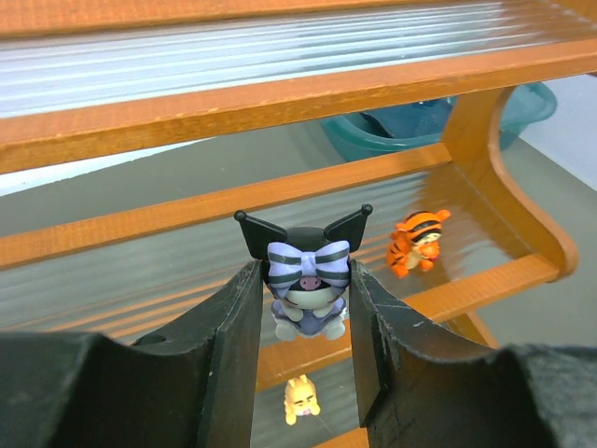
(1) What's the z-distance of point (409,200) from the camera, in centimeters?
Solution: 29.6cm
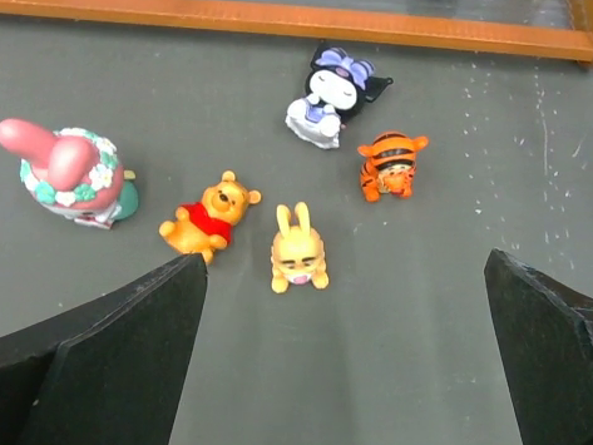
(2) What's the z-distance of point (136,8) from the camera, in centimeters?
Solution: 29.6cm
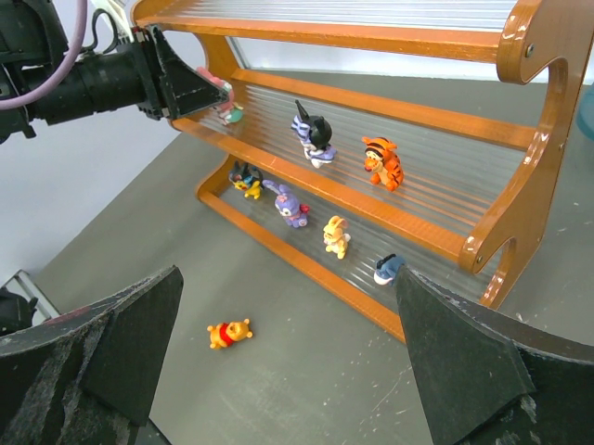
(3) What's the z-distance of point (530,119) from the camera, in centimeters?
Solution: 52.2cm
